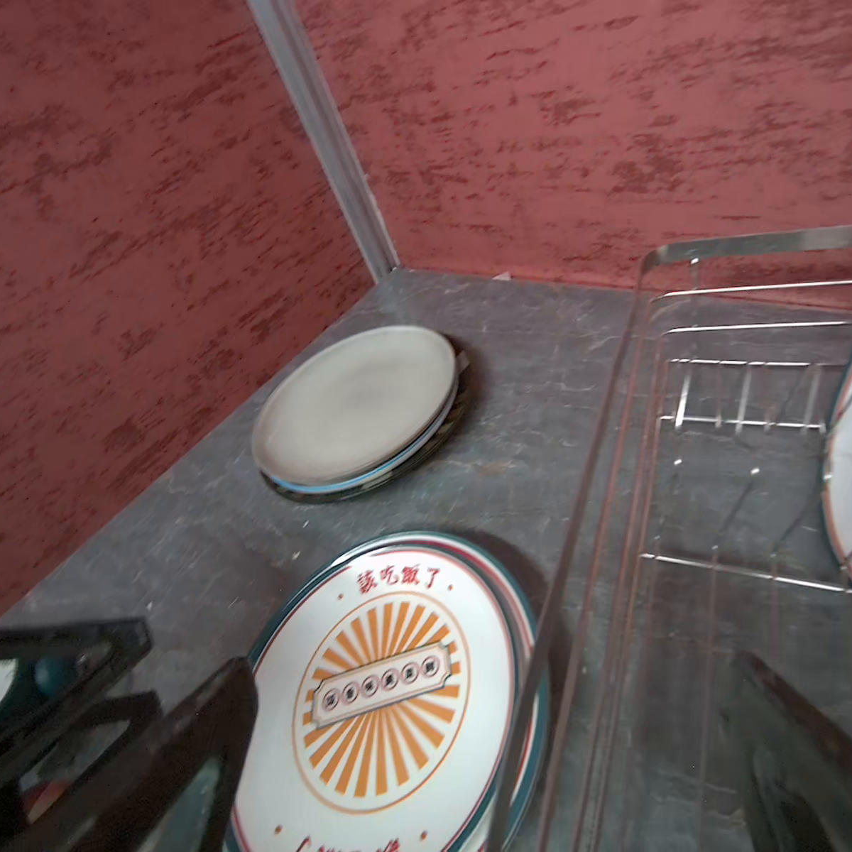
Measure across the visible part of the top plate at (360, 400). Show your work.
Real size ≈ 20.4 cm
Opposite edges: (259, 466), (449, 344)
Apparent size = √((449 - 259)² + (466 - 344)²) = 226 px
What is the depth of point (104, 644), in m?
0.193
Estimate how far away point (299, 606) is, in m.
0.327
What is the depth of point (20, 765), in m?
0.161
